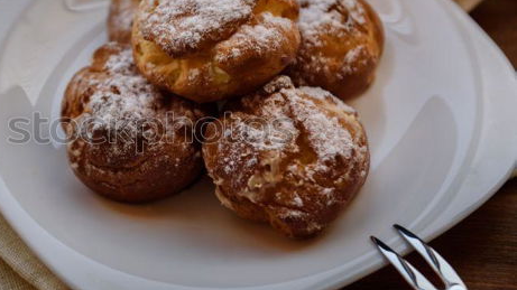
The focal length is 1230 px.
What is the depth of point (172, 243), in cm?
48.0
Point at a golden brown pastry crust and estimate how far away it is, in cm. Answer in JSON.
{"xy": [287, 157], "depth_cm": 45.6}
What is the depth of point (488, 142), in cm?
47.6
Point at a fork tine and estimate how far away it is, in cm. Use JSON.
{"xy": [432, 258], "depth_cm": 44.4}
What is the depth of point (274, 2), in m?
0.484
